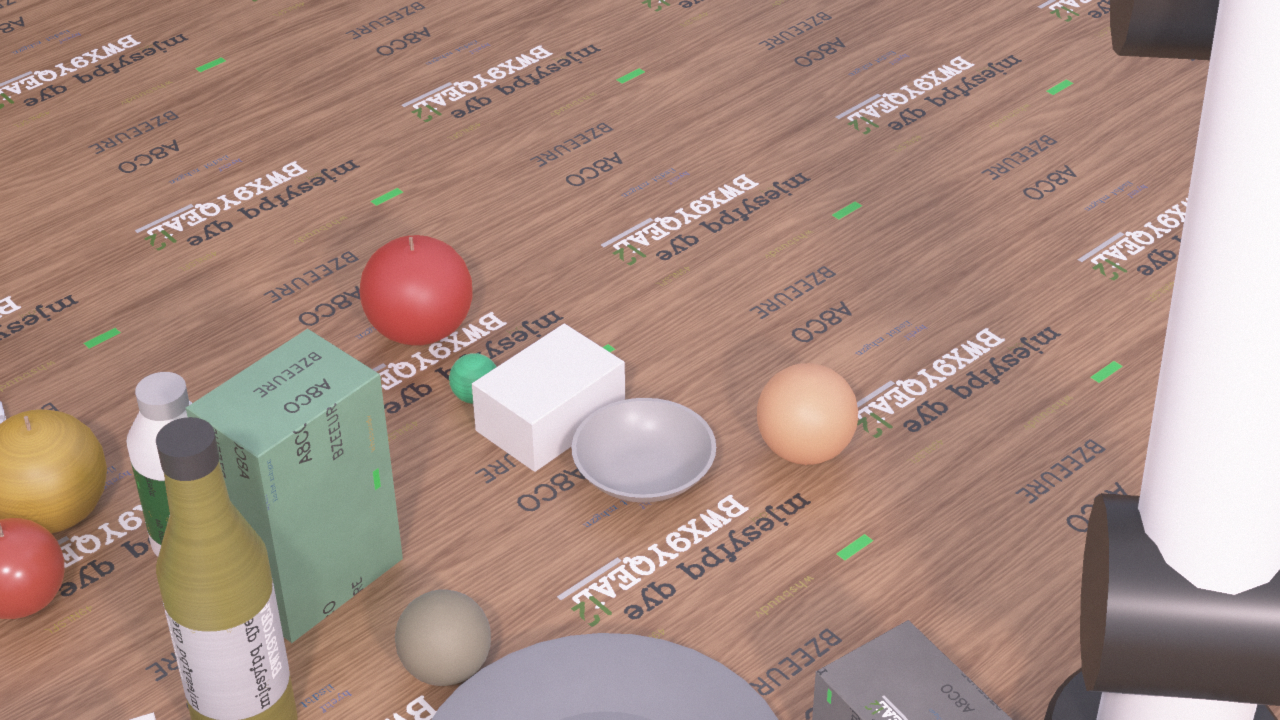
Question: which one is more distant the bowl at (643, 449) or the bottle at (218, 588)
Answer: I'd go with the bowl.

Question: how far away is the box at (309, 473) from the camera in this shot
Answer: Roughly 3.9 ft from the viewpoint.

Question: Please estimate how far the box at (309, 473) lies from the bowl at (643, 449).
Answer: roughly 0.9 ft

